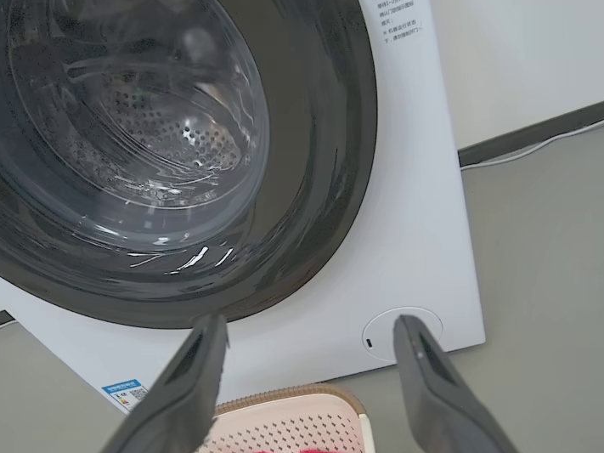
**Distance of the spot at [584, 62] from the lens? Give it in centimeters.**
93 cm

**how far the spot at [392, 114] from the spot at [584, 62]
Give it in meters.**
0.77 m

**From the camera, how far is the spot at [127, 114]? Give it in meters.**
0.44 m

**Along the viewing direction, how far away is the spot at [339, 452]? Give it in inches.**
21 in

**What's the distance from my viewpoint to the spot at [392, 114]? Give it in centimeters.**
40 cm

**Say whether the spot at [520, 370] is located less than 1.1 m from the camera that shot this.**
Yes

